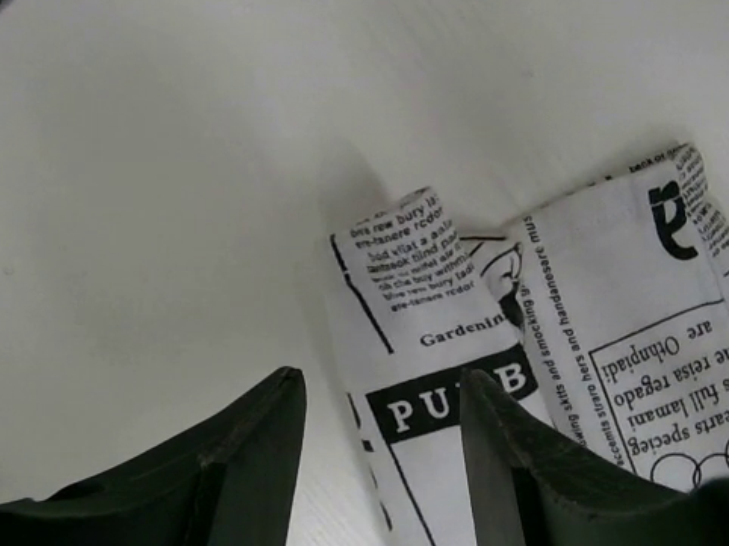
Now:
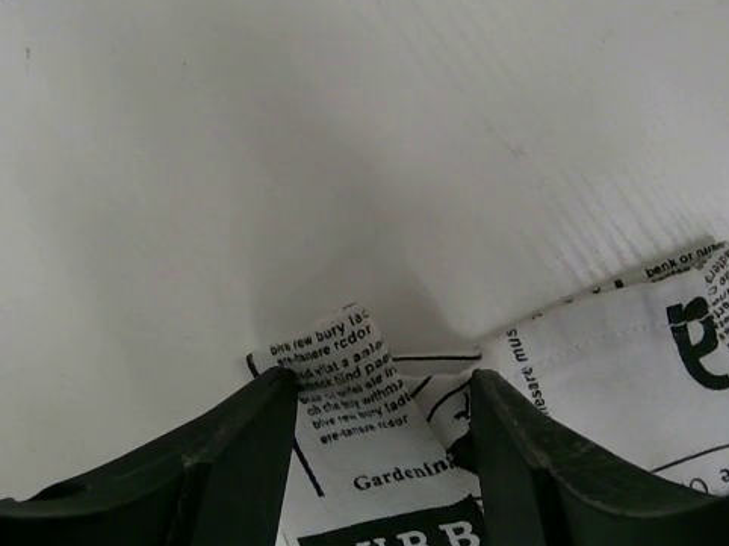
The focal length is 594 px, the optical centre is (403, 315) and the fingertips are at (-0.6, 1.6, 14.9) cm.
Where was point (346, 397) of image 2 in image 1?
[420, 273]
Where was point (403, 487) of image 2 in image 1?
[463, 341]
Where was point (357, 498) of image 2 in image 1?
[423, 353]
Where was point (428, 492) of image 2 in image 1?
[486, 342]
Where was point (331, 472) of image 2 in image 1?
[400, 334]
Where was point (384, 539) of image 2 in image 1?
[445, 388]
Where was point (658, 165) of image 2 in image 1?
[636, 85]
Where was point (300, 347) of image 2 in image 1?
[380, 230]
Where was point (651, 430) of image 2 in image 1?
[634, 297]
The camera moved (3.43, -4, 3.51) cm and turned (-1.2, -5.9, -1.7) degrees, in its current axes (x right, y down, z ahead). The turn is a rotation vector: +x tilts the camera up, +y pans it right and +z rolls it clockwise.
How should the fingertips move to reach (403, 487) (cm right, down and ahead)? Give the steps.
Match in image 1: (463, 341)
Lens distortion: small
Without the rotation = (463, 341) rotated by (1.2, 5.9, 1.7) degrees = (525, 332)
Shift in y = 332 - 487 = -155 px
Pixels from centre = 332 - 315 = 17 px
Depth = (focal length * move down - pixels from centre * move ahead) / shift = (594 * (-4) - 17 * 3.51) / (-155) = (-2376 - 59.67) / (-155) = -2435.67 / (-155) = 15.7 cm
Right of the camera = (x - centre x) * depth / focal length = (403 - 403) * 15.7 / 594 = 0.0 cm
Down from the camera = (y - centre y) * depth / focal length = (487 - 315) * 15.7 / 594 = 4.5 cm
From the fingertips = (right, down, depth) - fingertips = (0.0, 4.5, 15.7) - (-0.6, 1.6, 14.9) = (0.6, 2.9, 0.8) cm
Is that point where the fingertips would close? no
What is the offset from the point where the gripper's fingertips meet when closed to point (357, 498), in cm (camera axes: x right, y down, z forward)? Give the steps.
Match in image 1: (423, 353)
Lens distortion: small
Without the rotation = (423, 353) rotated by (1.2, 5.9, 1.7) degrees = (484, 342)
Shift in y = 342 - 498 = -156 px
Pixels from centre = 342 - 315 = 27 px
Depth = (focal length * move down - pixels from centre * move ahead) / shift = (594 * (-4) - 27 * 3.51) / (-156) = (-2376 - 94.77) / (-156) = -2470.77 / (-156) = 15.8 cm
Right of the camera = (x - centre x) * depth / focal length = (357 - 403) * 15.8 / 594 = -1.2 cm
Down from the camera = (y - centre y) * depth / focal length = (498 - 315) * 15.8 / 594 = 4.9 cm
From the fingertips = (right, down, depth) - fingertips = (-1.2, 4.9, 15.8) - (-0.6, 1.6, 14.9) = (-0.6, 3.3, 0.9) cm
Is that point where the fingertips would close? no
